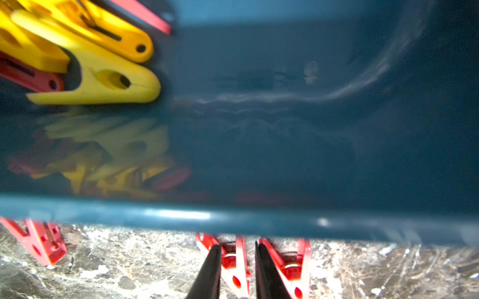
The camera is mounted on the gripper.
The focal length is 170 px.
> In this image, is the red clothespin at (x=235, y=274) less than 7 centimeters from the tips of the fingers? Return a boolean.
True
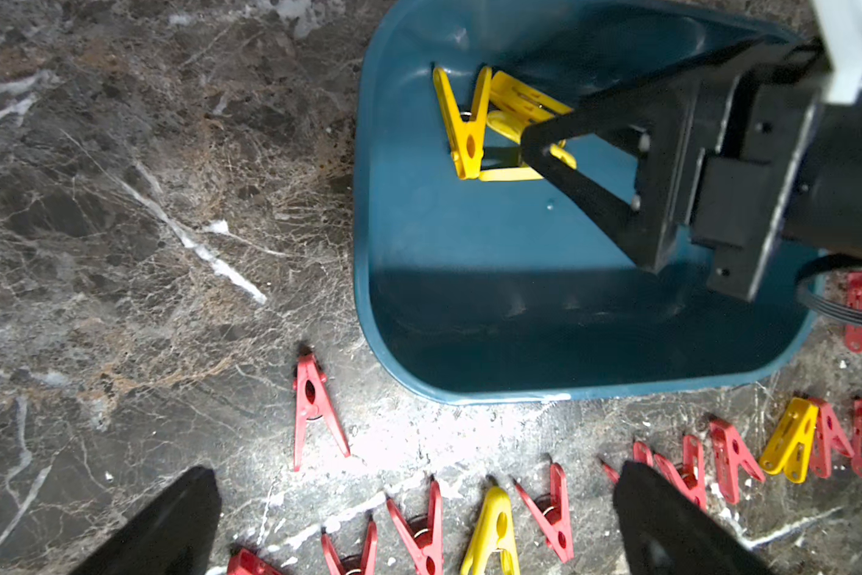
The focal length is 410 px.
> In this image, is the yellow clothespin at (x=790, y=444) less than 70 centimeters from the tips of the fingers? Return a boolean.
True
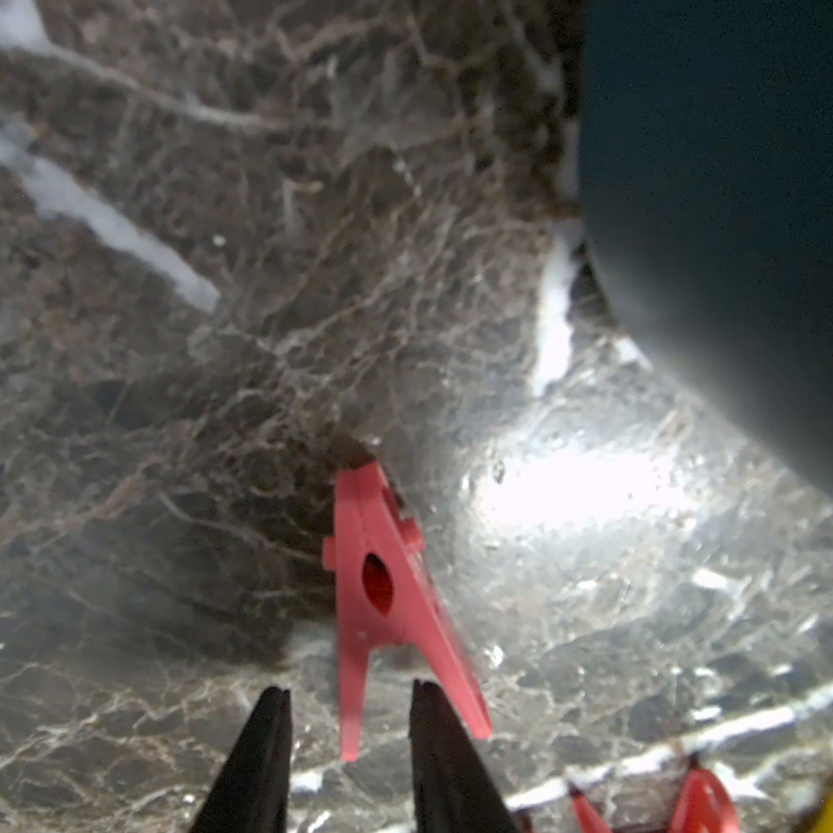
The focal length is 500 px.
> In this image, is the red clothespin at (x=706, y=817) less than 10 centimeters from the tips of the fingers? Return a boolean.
True
